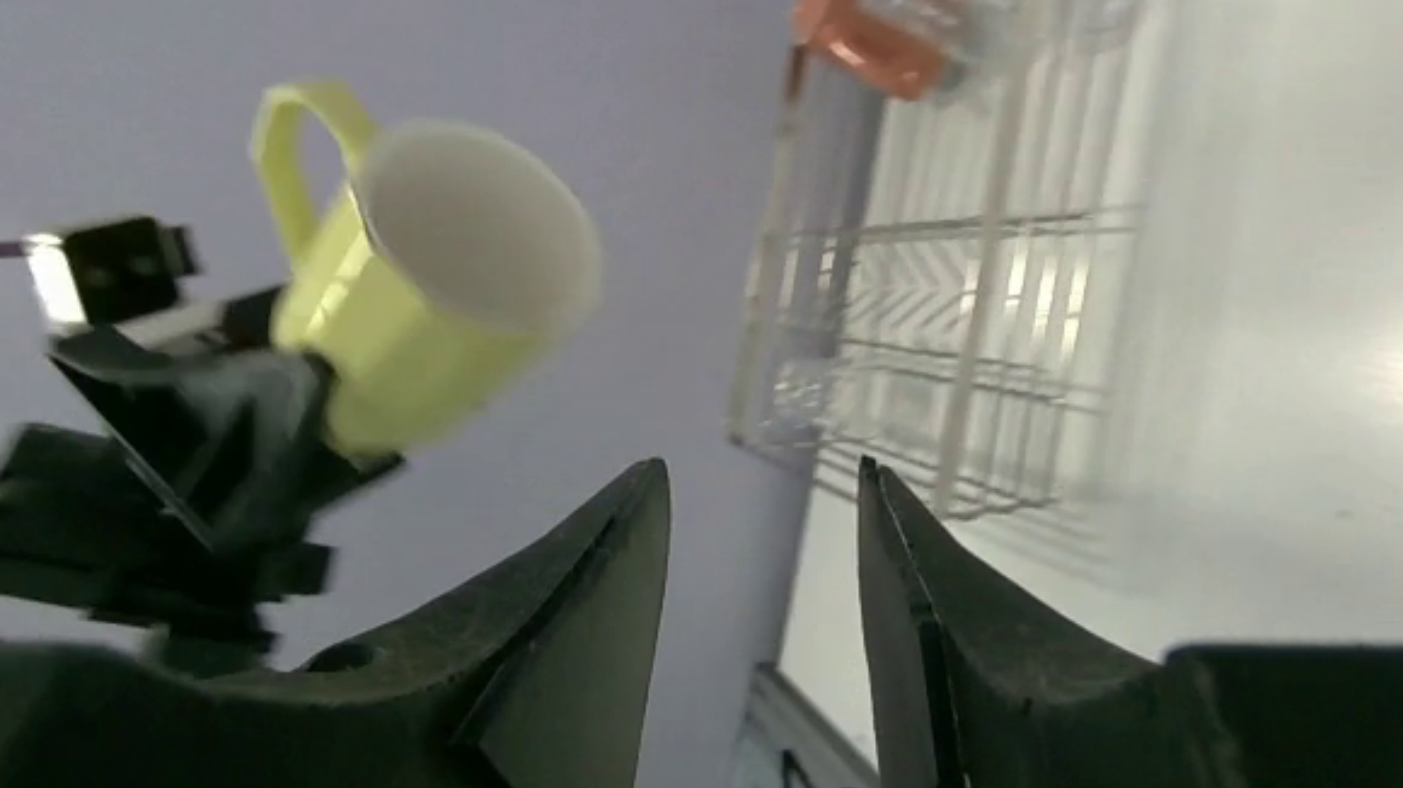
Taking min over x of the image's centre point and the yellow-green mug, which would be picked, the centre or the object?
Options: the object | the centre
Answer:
the object
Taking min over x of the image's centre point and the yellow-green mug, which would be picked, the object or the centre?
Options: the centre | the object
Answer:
the object
